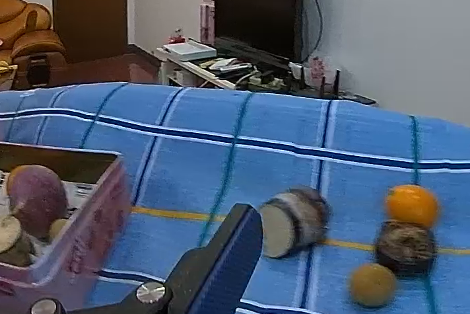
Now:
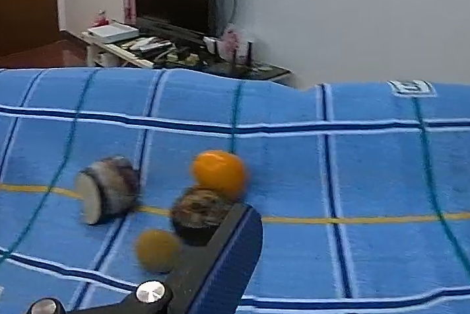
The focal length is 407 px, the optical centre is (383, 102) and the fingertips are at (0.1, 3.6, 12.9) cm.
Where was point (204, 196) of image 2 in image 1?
[414, 231]
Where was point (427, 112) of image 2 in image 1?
out of view
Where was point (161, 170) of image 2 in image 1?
[342, 202]
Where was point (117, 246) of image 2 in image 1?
[315, 281]
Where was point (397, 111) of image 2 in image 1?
out of view
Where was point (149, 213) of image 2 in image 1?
[339, 246]
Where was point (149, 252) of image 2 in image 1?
[368, 287]
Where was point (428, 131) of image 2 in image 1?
out of view
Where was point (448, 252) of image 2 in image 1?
out of view
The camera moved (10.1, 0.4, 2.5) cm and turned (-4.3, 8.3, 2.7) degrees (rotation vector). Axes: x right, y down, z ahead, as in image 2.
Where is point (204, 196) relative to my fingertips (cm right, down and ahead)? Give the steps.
Same point in image 1: (414, 231)
Lens distortion: too large to triangulate
Depth ≈ 24.0 cm
Right of the camera ≈ -11.6 cm
Down from the camera ≈ 6.1 cm
Offset = (right, down, depth) - fingertips = (-11.6, 6.1, 24.0) - (0.1, 3.6, 12.9) = (-11.7, 2.5, 11.1) cm
Between the fingers? no
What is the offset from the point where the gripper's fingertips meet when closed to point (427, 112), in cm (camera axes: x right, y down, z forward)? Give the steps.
Same point in image 1: out of view, so can't triangulate
Depth ≈ 34.1 cm
Right of the camera = (x - centre x) · depth / focal length = (427 - 383) · 34.1 / 407 = 3.7 cm
Down from the camera = (y - centre y) · depth / focal length = (112 - 102) · 34.1 / 407 = 0.8 cm
Offset = (right, down, depth) - fingertips = (3.7, 0.8, 34.1) - (0.1, 3.6, 12.9) = (3.6, -2.8, 21.2) cm
Between the fingers? no
